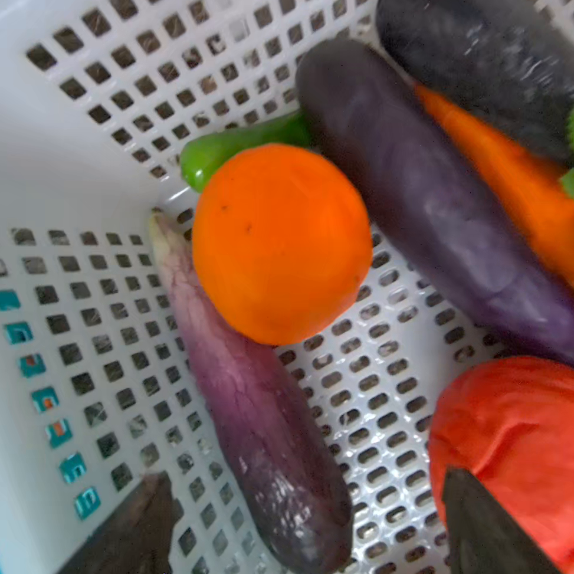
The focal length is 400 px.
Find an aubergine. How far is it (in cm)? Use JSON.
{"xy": [433, 204], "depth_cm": 14.9}
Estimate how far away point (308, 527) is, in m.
0.154
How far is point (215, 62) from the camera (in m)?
0.157
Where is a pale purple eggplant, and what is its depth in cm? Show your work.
Position in the image: (279, 459)
Opposite edges: (208, 408), (286, 372)
Apparent span = sqrt((286 - 208)^2 + (408 - 372)^2) = 86 px
Real span: about 3.6 cm
Distance from the camera = focal length * real span / apparent span = 400 * 3.6 / 86 = 16.7 cm
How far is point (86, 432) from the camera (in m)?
0.124
